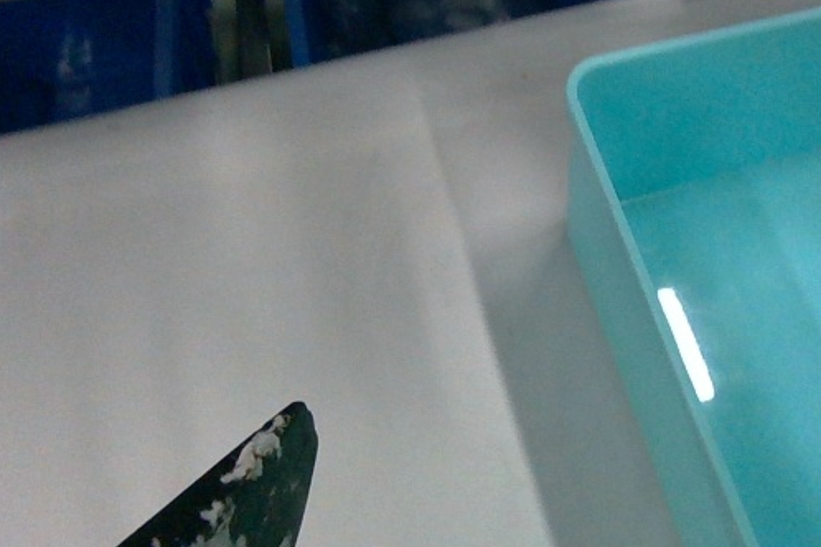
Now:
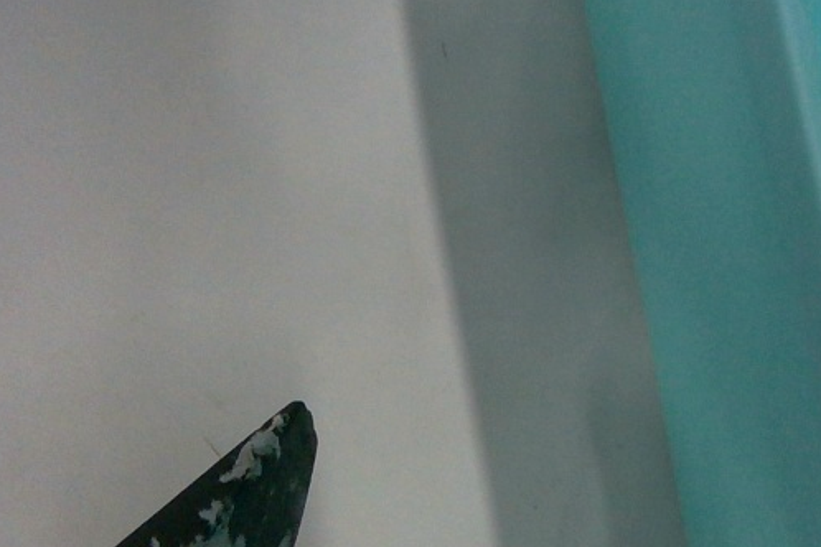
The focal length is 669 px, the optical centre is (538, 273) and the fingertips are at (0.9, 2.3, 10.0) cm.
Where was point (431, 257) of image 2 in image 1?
[522, 464]
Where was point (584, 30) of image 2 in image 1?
[593, 313]
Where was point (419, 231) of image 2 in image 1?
[513, 449]
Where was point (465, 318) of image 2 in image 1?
[550, 500]
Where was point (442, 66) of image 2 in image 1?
[511, 342]
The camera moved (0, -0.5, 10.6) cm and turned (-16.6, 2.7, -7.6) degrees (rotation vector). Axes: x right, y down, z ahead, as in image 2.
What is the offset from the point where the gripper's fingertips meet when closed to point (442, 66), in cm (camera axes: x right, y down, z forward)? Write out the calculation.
In image 1: (511, 342)
Lens distortion: small
Corrected for the turn = (511, 342) rotated by (16.6, -2.7, 7.6) degrees = (483, 140)
Parallax in y = 140 - 66 = 74 px
Pixels from centre = 140 - 273 = -133 px
Depth = (focal length × move down - pixels from centre × move ahead) / parallax = (669 × (-0.5) - (-133) × 10.6) / 74 = (-334.5 - (-1409.8)) / 74 = 1075.3 / 74 = 14.5 cm
Right of the camera = (x - centre x) × depth / focal length = (442 - 538) × 14.5 / 669 = -2.1 cm
Down from the camera = (y - centre y) × depth / focal length = (66 - 273) × 14.5 / 669 = -4.5 cm
Offset = (right, down, depth) - fingertips = (-2.1, -4.5, 14.5) - (0.9, 2.3, 10.0) = (-3.0, -6.8, 4.5) cm
Between the fingers? no
